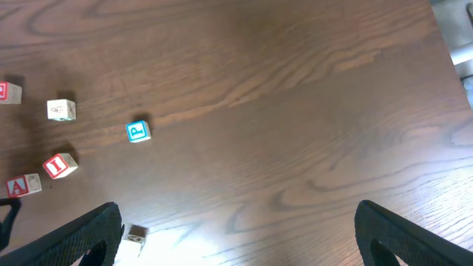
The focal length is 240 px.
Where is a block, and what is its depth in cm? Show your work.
Location: (24, 184)
Edge pixels: (20, 176), (26, 195)
Apparent size = √((26 - 20)² + (195 - 176)²) = 20 px
Real size ≈ 3.2 cm
Depth = focal length · real size / apparent size = 240 · 3.2 / 20 = 38.4 cm
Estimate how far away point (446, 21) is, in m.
1.629
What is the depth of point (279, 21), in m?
0.481
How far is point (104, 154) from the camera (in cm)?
42.2
